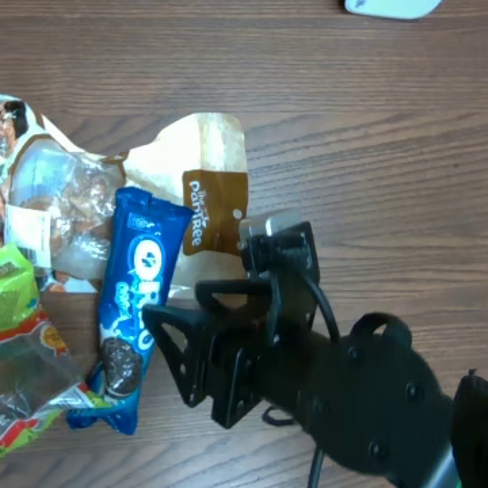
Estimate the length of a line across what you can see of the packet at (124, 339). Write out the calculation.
True span: about 17.5 cm
Edges: (107, 420), (155, 198)
Span in pixels = sqrt((155 - 107)^2 + (420 - 198)^2) = 227 px
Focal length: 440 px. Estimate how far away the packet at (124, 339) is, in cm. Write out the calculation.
Depth = focal length * true span / span in pixels = 440 * 17.5 / 227 = 33.9 cm
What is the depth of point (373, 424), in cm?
17.9
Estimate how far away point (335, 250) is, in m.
0.407
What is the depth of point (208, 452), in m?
0.382
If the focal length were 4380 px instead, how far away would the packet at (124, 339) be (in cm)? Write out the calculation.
Depth = focal length * true span / span in pixels = 4380 * 17.5 / 227 = 337.7 cm
